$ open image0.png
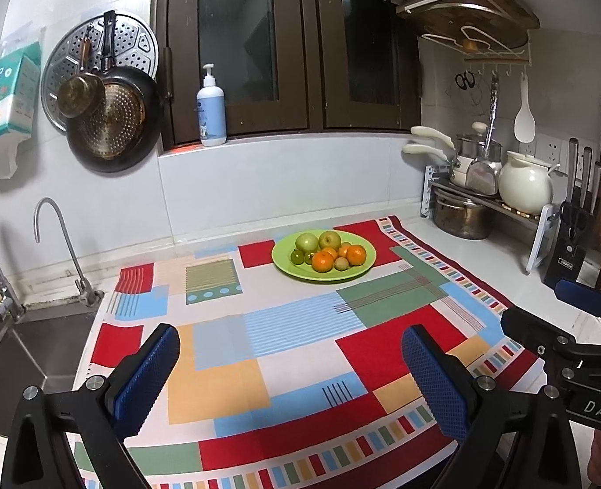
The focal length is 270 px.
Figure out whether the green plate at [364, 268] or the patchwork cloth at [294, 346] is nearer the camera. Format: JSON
{"result": "patchwork cloth"}
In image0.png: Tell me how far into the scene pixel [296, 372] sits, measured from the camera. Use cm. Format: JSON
{"result_cm": 31.7}
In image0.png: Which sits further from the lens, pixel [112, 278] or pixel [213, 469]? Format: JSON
{"result": "pixel [112, 278]"}
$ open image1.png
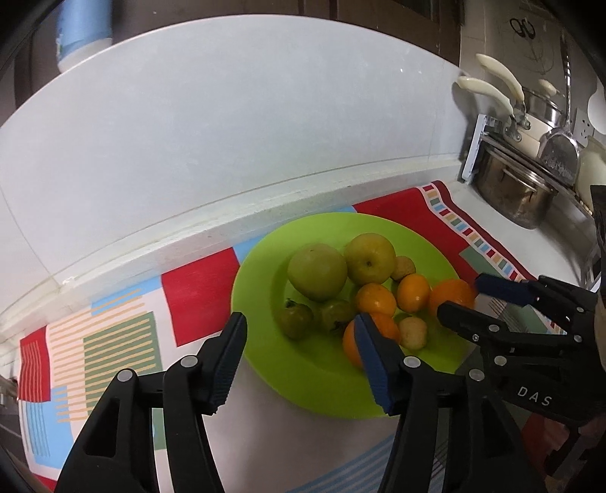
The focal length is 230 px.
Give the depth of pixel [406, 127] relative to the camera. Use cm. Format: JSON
{"result_cm": 27.4}
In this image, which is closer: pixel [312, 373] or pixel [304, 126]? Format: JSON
{"result": "pixel [312, 373]"}
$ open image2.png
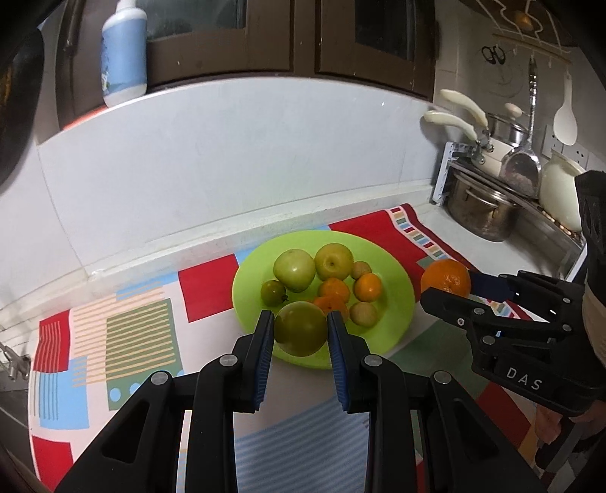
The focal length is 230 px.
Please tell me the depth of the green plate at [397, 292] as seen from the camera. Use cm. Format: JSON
{"result_cm": 26.6}
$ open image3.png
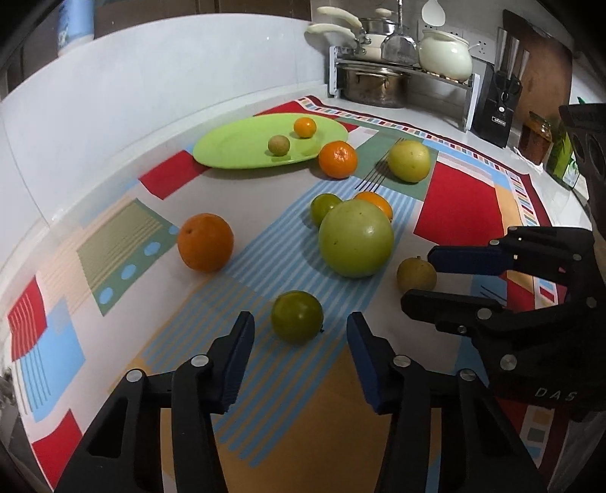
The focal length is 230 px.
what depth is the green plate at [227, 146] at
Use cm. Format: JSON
{"result_cm": 29.7}
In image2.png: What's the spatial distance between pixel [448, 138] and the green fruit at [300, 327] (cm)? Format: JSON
{"result_cm": 59.6}
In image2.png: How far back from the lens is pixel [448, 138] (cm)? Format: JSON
{"result_cm": 43.7}
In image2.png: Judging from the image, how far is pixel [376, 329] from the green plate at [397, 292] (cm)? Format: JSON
{"result_cm": 6.2}
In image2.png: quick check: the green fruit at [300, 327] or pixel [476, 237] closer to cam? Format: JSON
{"result": "green fruit at [300, 327]"}
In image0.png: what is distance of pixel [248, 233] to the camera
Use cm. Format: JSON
{"result_cm": 62.1}
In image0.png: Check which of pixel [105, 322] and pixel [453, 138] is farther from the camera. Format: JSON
{"result": "pixel [453, 138]"}
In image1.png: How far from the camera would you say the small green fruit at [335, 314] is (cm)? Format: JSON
{"result_cm": 16.9}
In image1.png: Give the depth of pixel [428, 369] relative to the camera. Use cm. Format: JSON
{"result_cm": 6.9}
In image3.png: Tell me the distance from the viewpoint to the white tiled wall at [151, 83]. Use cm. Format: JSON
{"result_cm": 20.8}
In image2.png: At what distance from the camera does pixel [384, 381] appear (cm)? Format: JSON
{"result_cm": 6.2}
